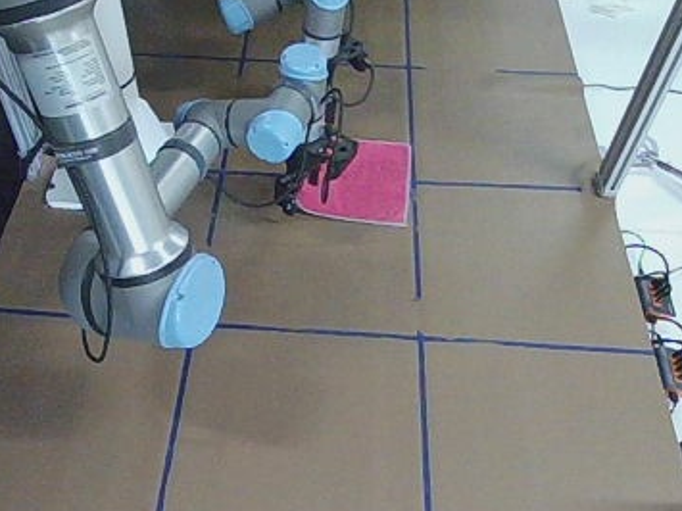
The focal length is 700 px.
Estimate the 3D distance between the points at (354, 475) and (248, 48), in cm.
114.9
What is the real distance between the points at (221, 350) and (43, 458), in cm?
33.8
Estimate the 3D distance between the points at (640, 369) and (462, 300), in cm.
31.9
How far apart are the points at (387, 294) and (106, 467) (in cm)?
57.9
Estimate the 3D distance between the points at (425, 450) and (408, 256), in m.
0.41
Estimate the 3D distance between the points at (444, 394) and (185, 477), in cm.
44.3
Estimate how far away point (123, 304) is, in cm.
83.9
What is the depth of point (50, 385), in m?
1.18
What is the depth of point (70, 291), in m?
0.89
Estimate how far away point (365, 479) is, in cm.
107.9
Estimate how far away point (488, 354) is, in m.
1.22
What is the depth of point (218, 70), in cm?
168.8
